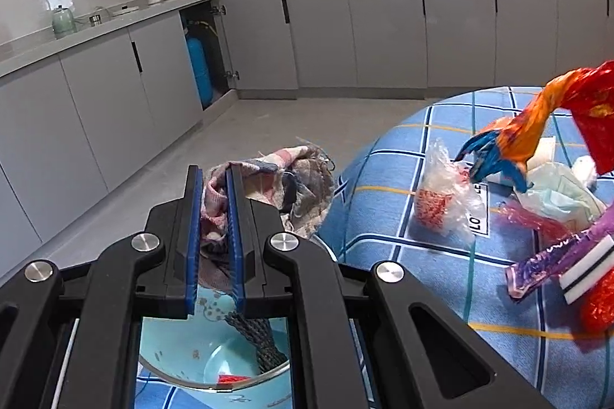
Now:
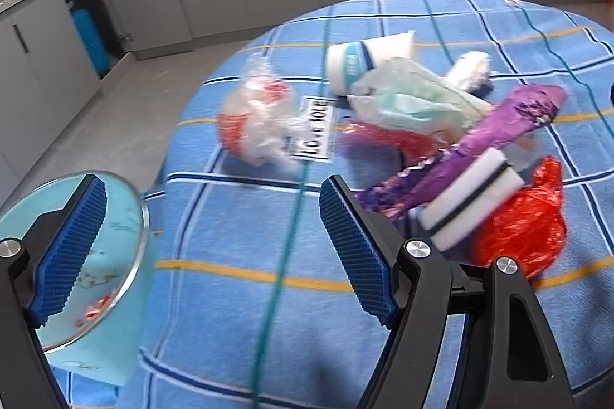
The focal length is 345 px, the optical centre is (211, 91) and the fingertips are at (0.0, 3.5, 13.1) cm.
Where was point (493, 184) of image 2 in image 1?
[605, 260]
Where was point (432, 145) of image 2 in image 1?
[566, 230]
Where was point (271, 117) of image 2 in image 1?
[464, 198]
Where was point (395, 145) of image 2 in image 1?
[535, 228]
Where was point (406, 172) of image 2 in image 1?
[551, 249]
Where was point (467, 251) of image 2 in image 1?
[581, 304]
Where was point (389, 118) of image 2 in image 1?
[547, 209]
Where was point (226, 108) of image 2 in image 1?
[428, 186]
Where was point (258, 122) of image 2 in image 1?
[457, 202]
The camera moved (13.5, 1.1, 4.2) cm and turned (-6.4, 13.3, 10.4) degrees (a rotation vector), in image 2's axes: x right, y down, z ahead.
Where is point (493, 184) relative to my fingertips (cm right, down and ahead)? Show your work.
In image 1: (605, 260)
Lens distortion: too large to triangulate
Depth by eye ≈ 12.4 cm
Right of the camera ≈ 14.1 cm
Down from the camera ≈ 4.6 cm
From the fingertips = (right, down, depth) − fingertips = (14.1, 4.6, 12.4) − (0.0, 3.5, 13.1) = (14.1, 1.1, -0.7) cm
Between the fingers? no
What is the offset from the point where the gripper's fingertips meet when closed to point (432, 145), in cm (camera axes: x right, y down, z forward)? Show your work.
In image 1: (566, 230)
Lens distortion: too large to triangulate
Depth by eye ≈ 19.4 cm
Right of the camera ≈ 14.7 cm
Down from the camera ≈ 3.6 cm
From the fingertips = (right, down, depth) − fingertips = (14.7, 3.6, 19.4) − (0.0, 3.5, 13.1) = (14.7, 0.1, 6.3) cm
Between the fingers? no
